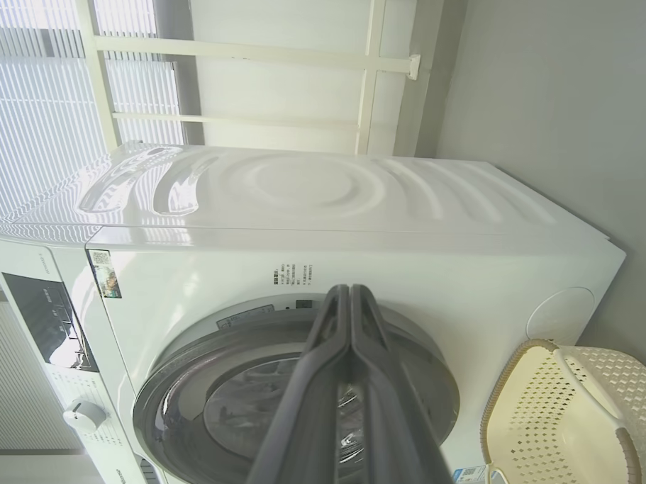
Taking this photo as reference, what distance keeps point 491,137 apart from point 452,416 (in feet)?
2.123

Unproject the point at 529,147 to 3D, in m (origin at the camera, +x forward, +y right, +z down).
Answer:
(0.699, 0.417, -0.192)

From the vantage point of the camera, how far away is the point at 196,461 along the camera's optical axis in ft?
1.776

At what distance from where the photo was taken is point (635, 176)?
1.535 ft

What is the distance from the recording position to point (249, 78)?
124.0 centimetres

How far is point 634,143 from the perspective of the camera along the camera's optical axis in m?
0.472

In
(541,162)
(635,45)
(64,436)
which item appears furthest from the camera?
(64,436)

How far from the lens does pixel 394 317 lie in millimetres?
439

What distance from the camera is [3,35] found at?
46.54 inches

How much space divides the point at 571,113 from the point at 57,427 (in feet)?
8.959

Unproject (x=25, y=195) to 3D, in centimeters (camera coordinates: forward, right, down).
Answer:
(139.0, -115.9, -18.1)

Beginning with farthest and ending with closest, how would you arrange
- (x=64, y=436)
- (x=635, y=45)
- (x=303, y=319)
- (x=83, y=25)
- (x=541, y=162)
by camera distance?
(x=64, y=436)
(x=83, y=25)
(x=541, y=162)
(x=635, y=45)
(x=303, y=319)

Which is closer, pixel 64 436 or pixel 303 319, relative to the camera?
pixel 303 319

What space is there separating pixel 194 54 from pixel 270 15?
270mm

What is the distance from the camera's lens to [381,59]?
46.33 inches

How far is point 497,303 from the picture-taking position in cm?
46.6

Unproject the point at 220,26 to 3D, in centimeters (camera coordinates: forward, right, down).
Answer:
(116.1, -32.9, -68.5)

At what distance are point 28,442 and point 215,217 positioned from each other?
8.392ft

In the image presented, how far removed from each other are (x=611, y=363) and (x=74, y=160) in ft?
5.520

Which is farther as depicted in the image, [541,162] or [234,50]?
[234,50]

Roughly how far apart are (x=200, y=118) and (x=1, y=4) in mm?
692

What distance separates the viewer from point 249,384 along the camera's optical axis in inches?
19.16

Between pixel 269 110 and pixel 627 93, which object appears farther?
pixel 269 110
